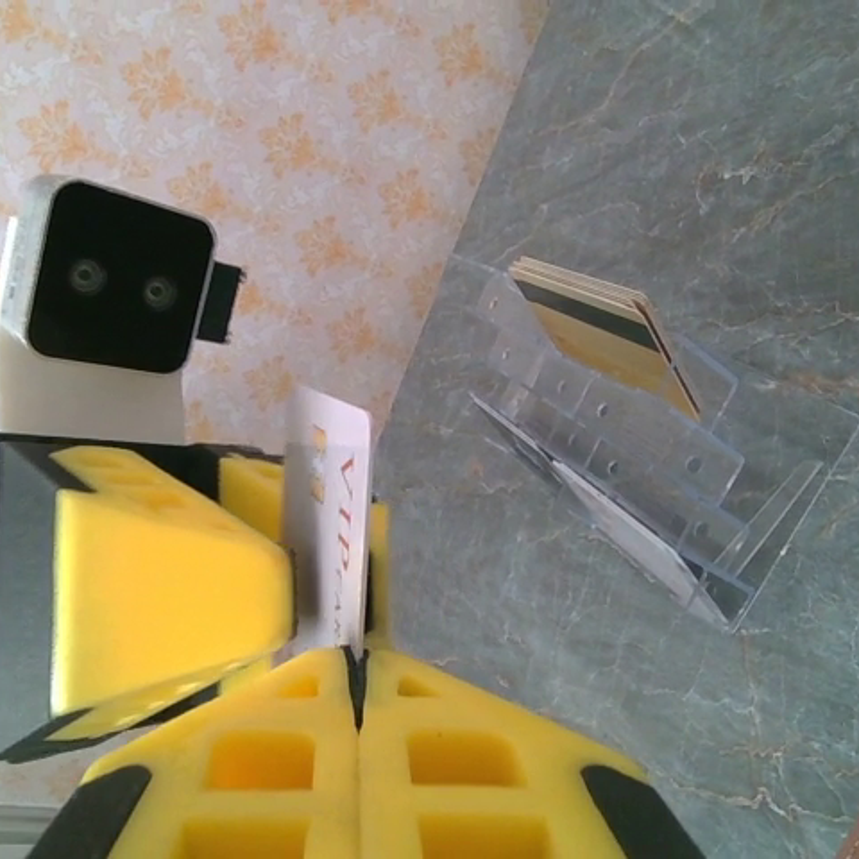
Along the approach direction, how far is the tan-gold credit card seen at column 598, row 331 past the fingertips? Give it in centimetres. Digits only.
18.6
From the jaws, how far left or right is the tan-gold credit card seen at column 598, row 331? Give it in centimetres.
right 8.9
